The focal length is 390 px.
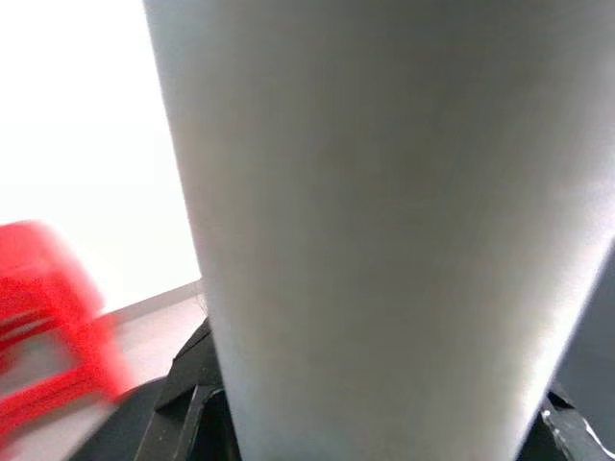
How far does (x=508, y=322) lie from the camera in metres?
0.050

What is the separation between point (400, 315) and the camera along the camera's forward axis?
4.9 centimetres

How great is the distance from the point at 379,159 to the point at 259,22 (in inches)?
0.72

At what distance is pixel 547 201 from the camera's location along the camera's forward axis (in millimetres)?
44

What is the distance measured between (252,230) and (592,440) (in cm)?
6.2

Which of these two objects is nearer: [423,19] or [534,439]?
[423,19]

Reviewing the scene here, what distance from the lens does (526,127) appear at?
4.0cm

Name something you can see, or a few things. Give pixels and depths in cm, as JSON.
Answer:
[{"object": "leg", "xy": [384, 230], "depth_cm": 4.4}]

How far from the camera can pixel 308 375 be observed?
55 millimetres

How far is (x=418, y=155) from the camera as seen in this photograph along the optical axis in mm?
41

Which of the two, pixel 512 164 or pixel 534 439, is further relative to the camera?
pixel 534 439

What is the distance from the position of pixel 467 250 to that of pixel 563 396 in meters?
0.041

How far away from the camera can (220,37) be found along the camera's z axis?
0.132 feet

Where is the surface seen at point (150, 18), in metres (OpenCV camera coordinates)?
(-0.018, -0.024, 0.045)

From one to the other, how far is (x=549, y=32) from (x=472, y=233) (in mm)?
21

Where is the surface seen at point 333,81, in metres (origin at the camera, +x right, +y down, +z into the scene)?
(0.003, -0.015, 0.039)

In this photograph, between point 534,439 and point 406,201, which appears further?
point 534,439

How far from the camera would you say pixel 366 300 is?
0.157ft
